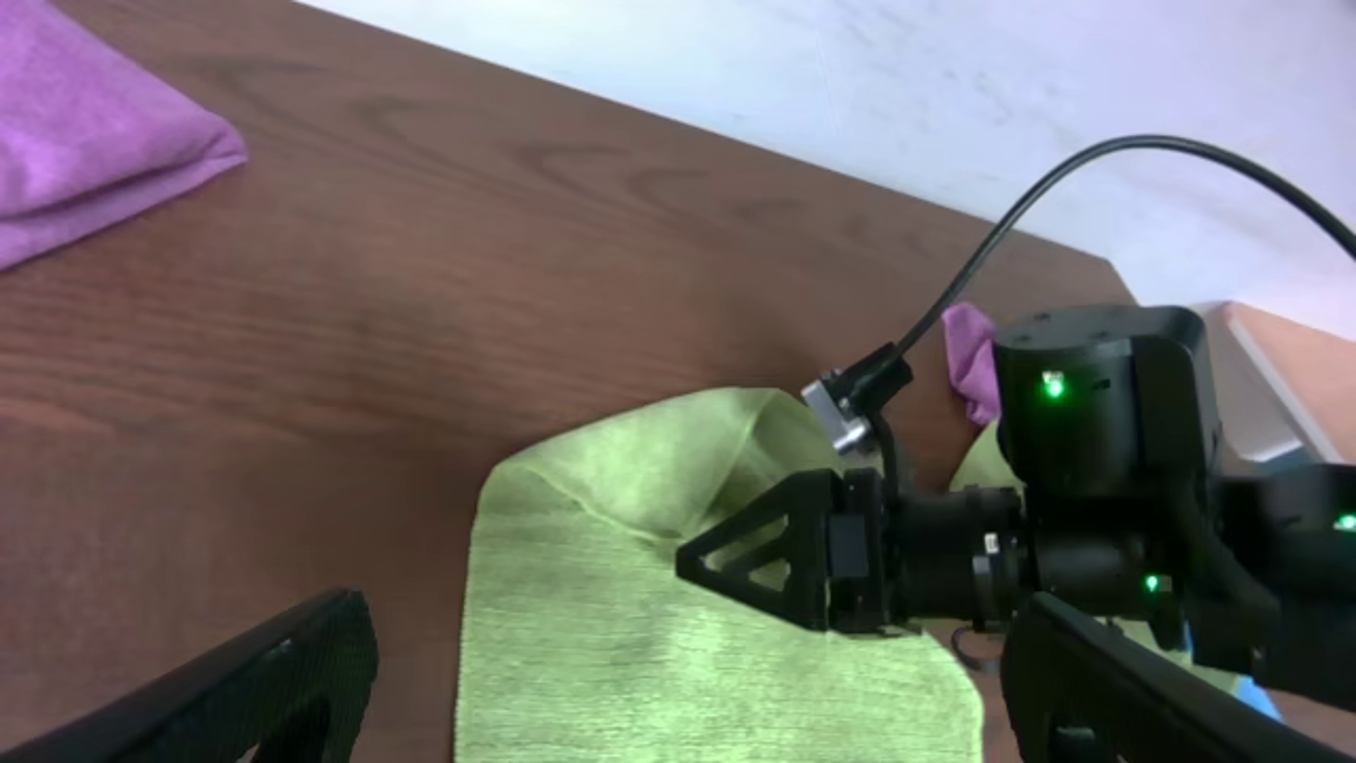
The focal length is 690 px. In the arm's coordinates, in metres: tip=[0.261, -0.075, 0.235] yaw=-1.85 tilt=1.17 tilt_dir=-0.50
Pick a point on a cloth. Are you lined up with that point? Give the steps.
Cloth: at (111, 145)
Spot straight below the gripper: below the picture
Gap right in the picture ≈ -0.188 m
Gap up in the picture ≈ 0.235 m
Picture right, in the arm's axes = (cos(yaw), sin(yaw)) = (cos(-1.85), sin(-1.85)) = (-0.276, -0.961)
Picture up, in the arm's axes = (-sin(yaw), cos(yaw)) = (0.961, -0.276)
Move = gap right * picture right + gap up * picture up = -0.188 * (-0.276, -0.961) + 0.235 * (0.961, -0.276) = (0.278, 0.116) m
Target = tip + move = (0.261, -0.075) + (0.278, 0.116) = (0.539, 0.041) m
Distance to move = sqrt(0.278^2 + 0.116^2) = 0.301 m
Lined up (within 0.02 m)? 0.301 >= 0.02, so no
